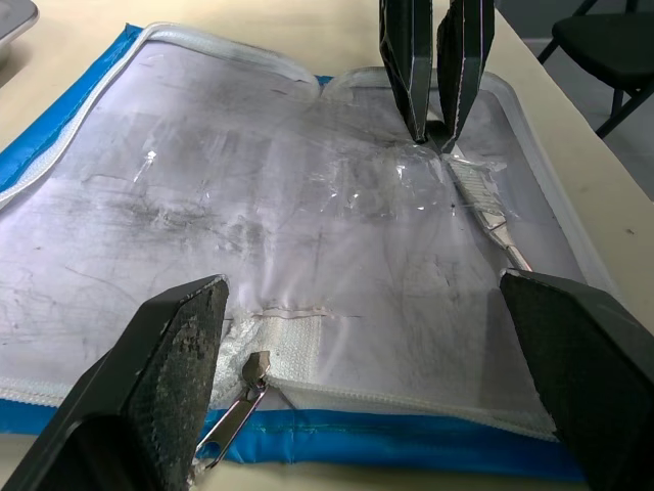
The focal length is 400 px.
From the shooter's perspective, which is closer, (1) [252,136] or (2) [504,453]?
(2) [504,453]

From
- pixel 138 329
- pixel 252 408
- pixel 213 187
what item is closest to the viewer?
pixel 138 329

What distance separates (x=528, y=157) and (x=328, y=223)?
3.23 inches

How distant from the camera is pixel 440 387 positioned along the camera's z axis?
9.1cm

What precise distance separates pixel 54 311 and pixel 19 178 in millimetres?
54

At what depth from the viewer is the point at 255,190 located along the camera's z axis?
0.443 feet

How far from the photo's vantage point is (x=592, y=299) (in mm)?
70

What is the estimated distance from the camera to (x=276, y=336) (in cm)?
10.1

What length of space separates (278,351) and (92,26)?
0.245m

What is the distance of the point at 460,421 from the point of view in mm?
85

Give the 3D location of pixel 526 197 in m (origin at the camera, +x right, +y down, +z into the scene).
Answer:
(0.065, -0.016, 0.132)

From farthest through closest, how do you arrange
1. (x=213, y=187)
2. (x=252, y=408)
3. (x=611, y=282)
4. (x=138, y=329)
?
(x=213, y=187)
(x=611, y=282)
(x=252, y=408)
(x=138, y=329)

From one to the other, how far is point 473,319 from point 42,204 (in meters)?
0.133

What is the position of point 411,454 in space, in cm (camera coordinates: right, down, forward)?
(1.7, 4.2, 8.1)

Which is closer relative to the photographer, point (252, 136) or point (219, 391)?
point (219, 391)

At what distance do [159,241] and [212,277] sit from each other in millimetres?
32

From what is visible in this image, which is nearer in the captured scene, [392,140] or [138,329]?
[138,329]

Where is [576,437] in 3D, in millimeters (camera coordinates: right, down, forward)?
(42, 32, 68)

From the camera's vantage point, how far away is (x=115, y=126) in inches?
6.11

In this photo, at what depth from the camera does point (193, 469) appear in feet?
0.268

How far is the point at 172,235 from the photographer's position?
122 mm

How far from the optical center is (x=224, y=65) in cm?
19.2
